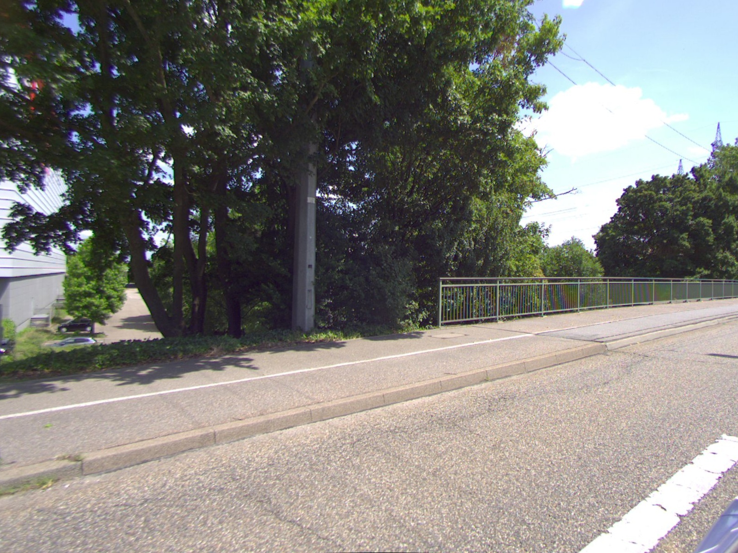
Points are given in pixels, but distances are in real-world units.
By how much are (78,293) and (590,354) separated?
52.5 meters

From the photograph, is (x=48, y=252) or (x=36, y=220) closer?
(x=36, y=220)

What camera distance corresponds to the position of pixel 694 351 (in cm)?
876

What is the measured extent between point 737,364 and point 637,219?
146 ft

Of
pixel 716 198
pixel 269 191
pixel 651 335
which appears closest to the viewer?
pixel 651 335

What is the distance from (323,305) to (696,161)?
4487cm

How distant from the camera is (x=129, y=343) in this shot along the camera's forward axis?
805cm

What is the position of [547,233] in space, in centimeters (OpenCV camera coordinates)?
(986, -227, 2500)

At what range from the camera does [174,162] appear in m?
9.40

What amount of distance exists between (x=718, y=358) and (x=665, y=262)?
4110 cm

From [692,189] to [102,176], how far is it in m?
45.9

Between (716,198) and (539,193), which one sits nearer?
(539,193)

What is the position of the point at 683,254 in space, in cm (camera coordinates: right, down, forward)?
(2714, -181, 3875)

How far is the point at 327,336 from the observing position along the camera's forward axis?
9501mm

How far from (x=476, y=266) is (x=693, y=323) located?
21.2 ft

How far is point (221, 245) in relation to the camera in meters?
8.83

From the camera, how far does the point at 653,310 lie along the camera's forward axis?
16171 mm

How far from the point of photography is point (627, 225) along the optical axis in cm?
4339

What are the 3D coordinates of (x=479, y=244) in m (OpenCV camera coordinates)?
(3.11, -0.88, 12.77)

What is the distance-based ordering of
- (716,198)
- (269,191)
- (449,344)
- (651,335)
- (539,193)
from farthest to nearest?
(716,198)
(539,193)
(269,191)
(651,335)
(449,344)

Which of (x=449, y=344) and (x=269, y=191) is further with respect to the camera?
(x=269, y=191)

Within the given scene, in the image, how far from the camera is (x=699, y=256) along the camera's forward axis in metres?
39.3

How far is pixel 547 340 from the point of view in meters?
9.17
